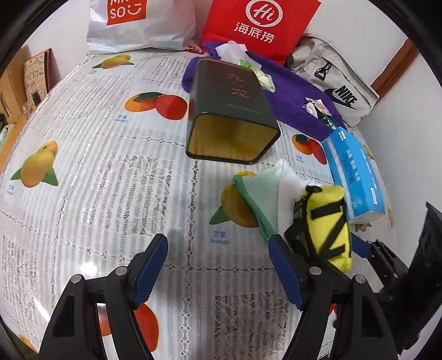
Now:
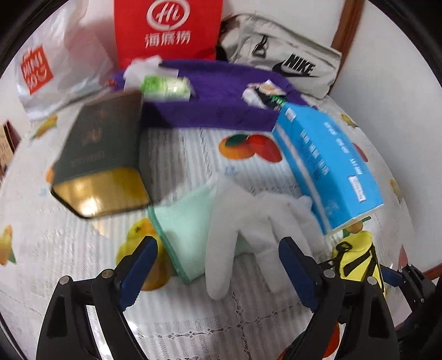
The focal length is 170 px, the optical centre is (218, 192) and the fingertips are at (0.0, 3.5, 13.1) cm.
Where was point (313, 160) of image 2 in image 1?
[351, 170]
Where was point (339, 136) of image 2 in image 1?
[367, 161]
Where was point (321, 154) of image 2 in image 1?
[357, 168]
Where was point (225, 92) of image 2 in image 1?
[291, 97]
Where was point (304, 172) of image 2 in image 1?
[342, 176]
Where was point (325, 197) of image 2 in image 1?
[353, 195]
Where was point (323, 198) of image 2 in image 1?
[352, 196]
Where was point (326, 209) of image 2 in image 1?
[353, 203]
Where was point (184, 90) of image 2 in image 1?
[270, 86]
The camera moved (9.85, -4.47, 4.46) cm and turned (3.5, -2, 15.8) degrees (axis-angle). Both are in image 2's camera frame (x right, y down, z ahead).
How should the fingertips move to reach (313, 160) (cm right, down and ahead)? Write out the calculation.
Match in image 1: (351, 170)
Lens distortion: too large to triangulate
Estimated depth ≈ 15.2 cm
Right of the camera ≈ 9.7 cm
Down from the camera ≈ -3.2 cm
From the fingertips = (right, down, depth) − fingertips = (9.7, -3.2, 15.2) − (0.0, 3.5, 13.1) = (9.7, -6.7, 2.1) cm
Between the fingers? no
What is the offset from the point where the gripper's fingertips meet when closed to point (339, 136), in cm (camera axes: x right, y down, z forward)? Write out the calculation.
Match in image 1: (367, 161)
Lens distortion: too large to triangulate
Estimated depth ≈ 15.8 cm
Right of the camera ≈ 14.6 cm
Down from the camera ≈ -6.7 cm
From the fingertips = (right, down, depth) − fingertips = (14.6, -6.7, 15.8) − (0.0, 3.5, 13.1) = (14.6, -10.2, 2.7) cm
Between the fingers? no
